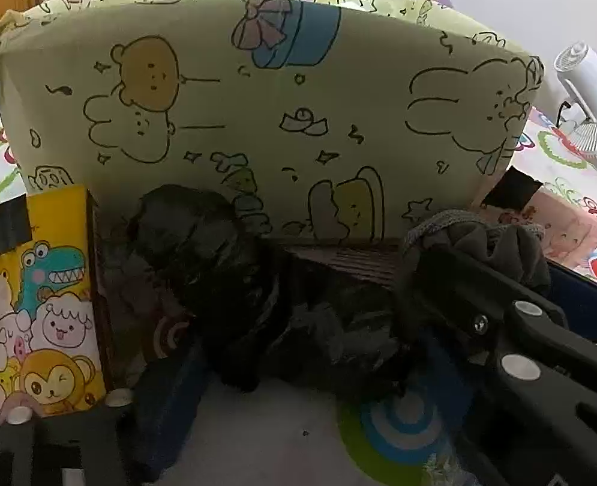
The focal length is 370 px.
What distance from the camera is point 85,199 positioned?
0.333ft

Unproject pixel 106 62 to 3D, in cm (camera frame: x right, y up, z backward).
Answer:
(-5.5, 5.0, -8.5)

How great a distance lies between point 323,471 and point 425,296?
6.3 centimetres

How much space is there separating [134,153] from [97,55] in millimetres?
36

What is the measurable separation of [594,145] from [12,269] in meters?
0.829

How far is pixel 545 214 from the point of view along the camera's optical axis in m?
0.127

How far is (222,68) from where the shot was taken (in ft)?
0.303

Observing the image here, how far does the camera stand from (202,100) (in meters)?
0.100

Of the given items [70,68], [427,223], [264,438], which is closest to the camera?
[70,68]

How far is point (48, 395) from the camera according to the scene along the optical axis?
79 mm

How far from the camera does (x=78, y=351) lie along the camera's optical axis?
0.283 ft

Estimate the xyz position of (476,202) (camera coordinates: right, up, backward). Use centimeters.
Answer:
(7.3, 1.6, -13.9)

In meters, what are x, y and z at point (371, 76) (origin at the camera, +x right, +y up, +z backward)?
(0.021, 0.048, -0.098)

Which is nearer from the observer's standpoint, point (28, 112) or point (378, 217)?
point (28, 112)

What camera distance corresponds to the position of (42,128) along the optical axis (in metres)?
0.098

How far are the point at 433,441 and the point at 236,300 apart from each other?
0.268 feet

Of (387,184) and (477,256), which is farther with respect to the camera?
(387,184)

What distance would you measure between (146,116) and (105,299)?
0.059m

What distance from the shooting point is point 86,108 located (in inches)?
3.76

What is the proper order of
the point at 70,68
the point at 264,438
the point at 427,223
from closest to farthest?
the point at 70,68 → the point at 264,438 → the point at 427,223

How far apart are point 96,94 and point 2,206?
0.050 m

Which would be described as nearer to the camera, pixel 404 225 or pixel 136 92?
pixel 136 92

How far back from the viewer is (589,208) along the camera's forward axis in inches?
8.71
